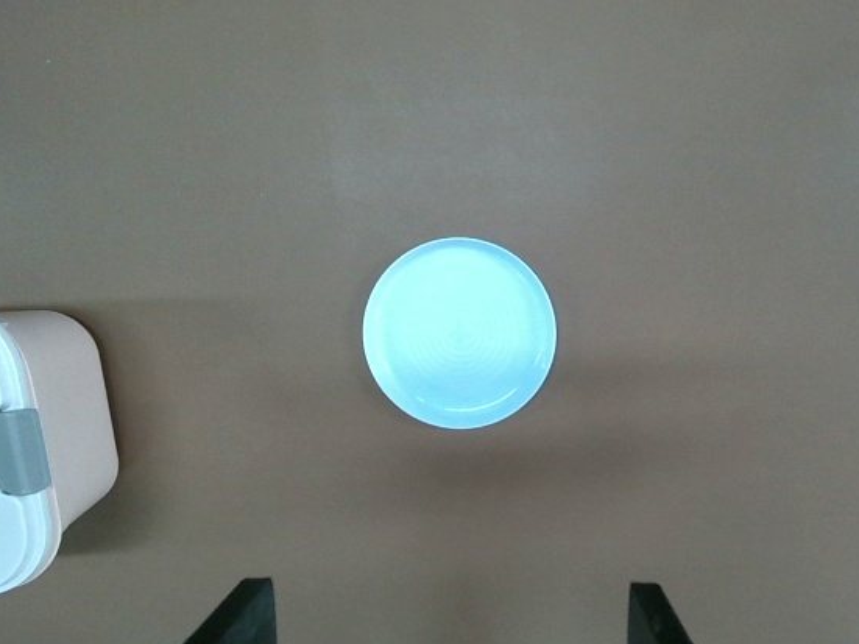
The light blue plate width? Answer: about 0.183 m
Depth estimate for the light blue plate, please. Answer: about 0.586 m
